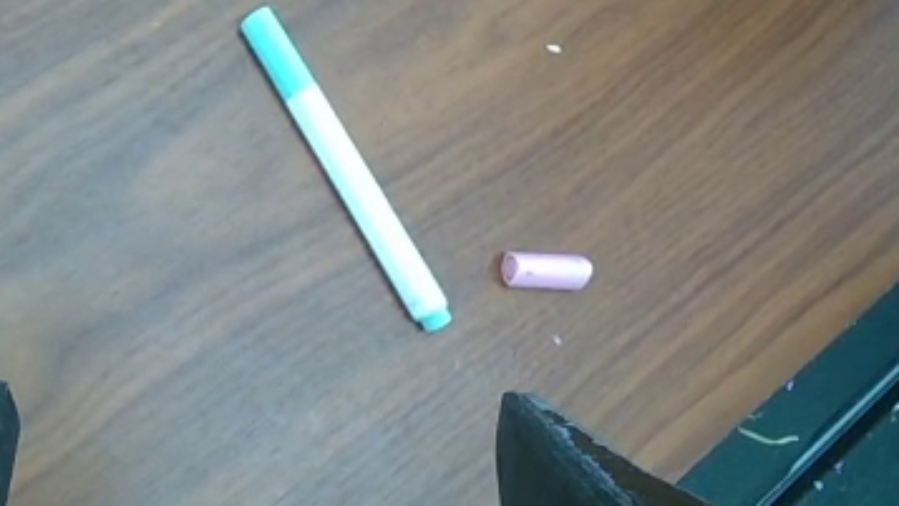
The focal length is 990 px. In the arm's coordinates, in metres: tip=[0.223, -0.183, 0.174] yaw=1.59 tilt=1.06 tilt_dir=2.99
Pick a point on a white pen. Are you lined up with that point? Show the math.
White pen: pixel (303, 99)
Going straight down, the gripper lands at: (112, 425)
Gap right in the image: about 0.058 m
Gap up in the image: about 0.108 m
Image right, in the arm's axes = (cos(yaw), sin(yaw)) = (cos(1.59), sin(1.59)) = (-0.019, 1.000)
Image up, in the arm's axes = (-sin(yaw), cos(yaw)) = (-1.000, -0.019)
Move = gap right * image right + gap up * image up = 0.058 * (-0.019, 1.000) + 0.108 * (-1.000, -0.019) = (-0.109, 0.056) m
Target = tip + move = (0.223, -0.183) + (-0.109, 0.056) = (0.114, -0.127) m
Length of the move = sqrt((-0.109)^2 + 0.056^2) = 0.123 m
Lined up (within 0.02 m)? 0.123 >= 0.02, so no
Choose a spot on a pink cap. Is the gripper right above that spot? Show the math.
Pink cap: pixel (527, 270)
Going straight down, the gripper lands at: (112, 425)
Gap right in the image: about 0.142 m
Gap up in the image: about 0.055 m
Image right, in the arm's axes = (cos(yaw), sin(yaw)) = (cos(1.59), sin(1.59)) = (-0.019, 1.000)
Image up, in the arm's axes = (-sin(yaw), cos(yaw)) = (-1.000, -0.019)
Move = gap right * image right + gap up * image up = 0.142 * (-0.019, 1.000) + 0.055 * (-1.000, -0.019) = (-0.058, 0.141) m
Target = tip + move = (0.223, -0.183) + (-0.058, 0.141) = (0.165, -0.042) m
Length of the move = sqrt((-0.058)^2 + 0.141^2) = 0.152 m
Lined up (within 0.02 m)? 0.152 >= 0.02, so no
